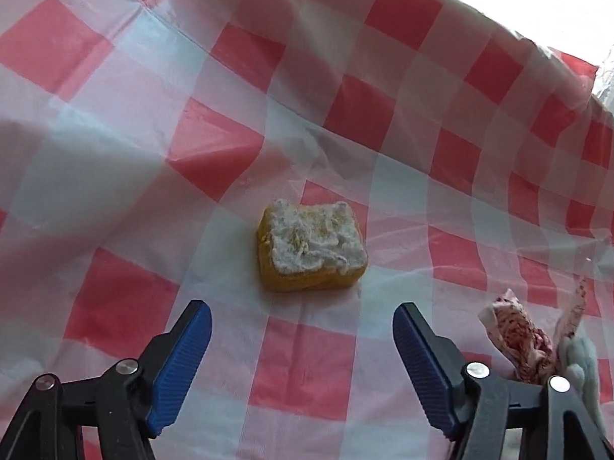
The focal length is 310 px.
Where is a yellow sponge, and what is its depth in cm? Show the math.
Pixel: (311, 246)
Edges: (257, 247), (363, 242)
Span in the image = √((363 - 257)² + (247 - 242)²) = 106 px
Real span ≈ 6.6 cm
Depth = focal length · real span / span in the image = 310 · 6.6 / 106 = 19.3 cm
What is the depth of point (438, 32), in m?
0.226
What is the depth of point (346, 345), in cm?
17.9
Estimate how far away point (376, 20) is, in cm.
22.7
